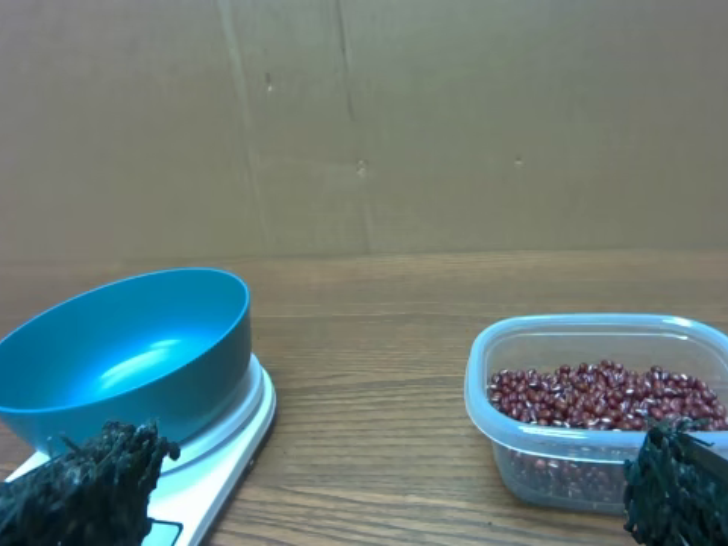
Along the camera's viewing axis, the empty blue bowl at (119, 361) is 41cm out.
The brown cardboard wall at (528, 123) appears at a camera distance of 54cm.
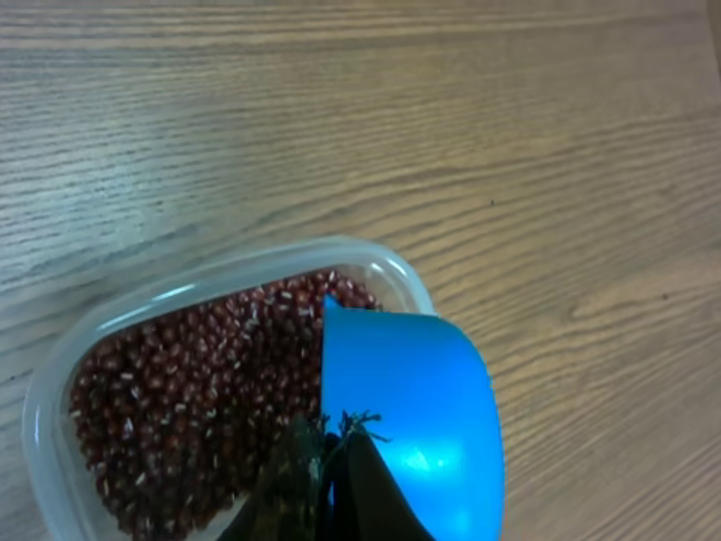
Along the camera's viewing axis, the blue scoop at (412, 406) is 11cm out.
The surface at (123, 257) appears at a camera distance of 23cm.
